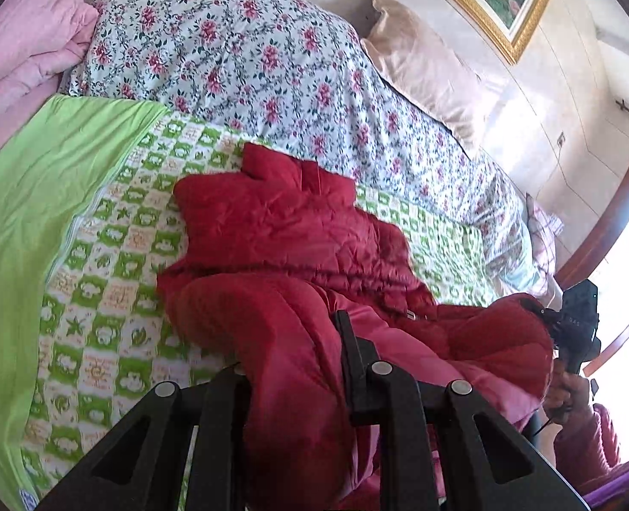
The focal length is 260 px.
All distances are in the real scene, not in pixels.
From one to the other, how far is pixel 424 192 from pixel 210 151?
2.064ft

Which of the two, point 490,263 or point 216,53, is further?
point 490,263

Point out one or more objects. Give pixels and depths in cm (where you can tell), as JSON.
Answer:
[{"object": "beige pillow", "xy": [427, 69], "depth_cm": 51.9}, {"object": "pink blanket", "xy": [30, 42]}, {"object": "red padded jacket", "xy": [282, 243], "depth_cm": 33.8}, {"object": "green checked bedspread", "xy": [110, 270], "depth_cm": 25.4}, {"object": "floral quilt", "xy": [248, 54], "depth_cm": 40.3}]

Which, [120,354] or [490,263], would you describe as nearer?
[120,354]

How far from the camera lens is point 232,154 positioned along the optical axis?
1.678ft

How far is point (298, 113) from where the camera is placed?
52.8 cm

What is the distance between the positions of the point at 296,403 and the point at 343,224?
1.205 ft

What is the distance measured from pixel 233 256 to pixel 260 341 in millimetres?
227

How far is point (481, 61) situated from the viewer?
538 mm

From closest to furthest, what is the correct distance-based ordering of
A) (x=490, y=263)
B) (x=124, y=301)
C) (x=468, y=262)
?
1. (x=124, y=301)
2. (x=468, y=262)
3. (x=490, y=263)

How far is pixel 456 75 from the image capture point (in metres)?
0.54

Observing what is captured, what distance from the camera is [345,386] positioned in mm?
80

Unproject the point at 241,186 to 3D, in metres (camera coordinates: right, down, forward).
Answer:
(-0.106, -0.101, 0.368)

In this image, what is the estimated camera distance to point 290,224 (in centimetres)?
35.8

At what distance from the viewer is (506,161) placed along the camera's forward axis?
90.0 centimetres

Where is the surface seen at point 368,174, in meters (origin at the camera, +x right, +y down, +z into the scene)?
(0.146, -0.220, 0.685)

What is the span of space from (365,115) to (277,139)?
0.711ft

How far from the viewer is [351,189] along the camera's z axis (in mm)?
592
